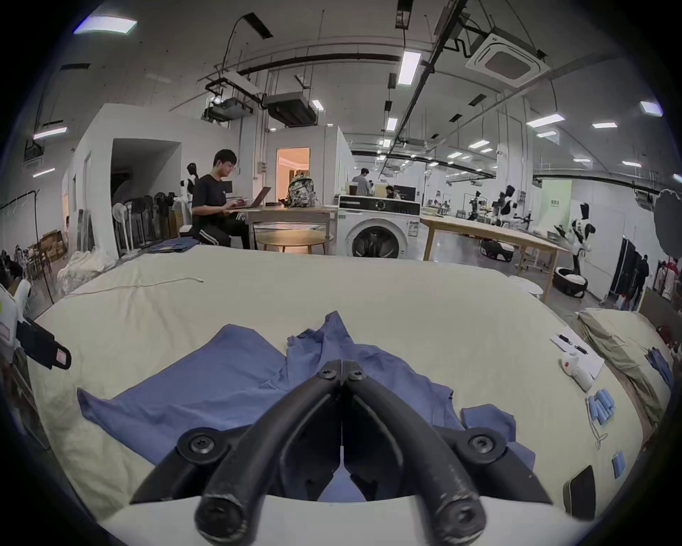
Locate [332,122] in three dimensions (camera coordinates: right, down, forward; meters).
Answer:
(-0.350, -6.340, 6.964)

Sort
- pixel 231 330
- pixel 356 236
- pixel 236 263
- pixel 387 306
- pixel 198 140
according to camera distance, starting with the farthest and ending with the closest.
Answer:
1. pixel 198 140
2. pixel 356 236
3. pixel 236 263
4. pixel 387 306
5. pixel 231 330

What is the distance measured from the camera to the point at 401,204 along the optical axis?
1313 mm

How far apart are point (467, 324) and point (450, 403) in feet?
0.943

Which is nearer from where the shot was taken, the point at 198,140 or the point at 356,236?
the point at 356,236

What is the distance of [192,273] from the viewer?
2.119 ft

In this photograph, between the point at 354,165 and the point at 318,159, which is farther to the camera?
the point at 354,165

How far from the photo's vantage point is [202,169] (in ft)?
13.315

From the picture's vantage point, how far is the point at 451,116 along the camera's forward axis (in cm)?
595.4

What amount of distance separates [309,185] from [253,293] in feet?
4.235

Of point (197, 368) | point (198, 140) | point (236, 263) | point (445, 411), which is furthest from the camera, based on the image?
point (198, 140)

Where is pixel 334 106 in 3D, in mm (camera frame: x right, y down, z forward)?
(-271, -6886, 6487)

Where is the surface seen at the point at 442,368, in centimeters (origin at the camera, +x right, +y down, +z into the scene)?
(19.5, 18.3, 33.1)

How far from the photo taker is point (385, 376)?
31.1 cm

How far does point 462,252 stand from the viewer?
158.23 inches

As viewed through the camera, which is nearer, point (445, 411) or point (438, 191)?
point (445, 411)

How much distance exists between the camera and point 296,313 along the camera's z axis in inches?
19.25

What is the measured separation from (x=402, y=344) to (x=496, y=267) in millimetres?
3884

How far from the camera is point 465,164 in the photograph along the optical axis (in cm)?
644.9

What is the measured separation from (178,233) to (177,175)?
142.2cm

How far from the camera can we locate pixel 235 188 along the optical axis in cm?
540.2

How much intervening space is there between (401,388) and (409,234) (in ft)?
4.107

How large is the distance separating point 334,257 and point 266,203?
1226mm
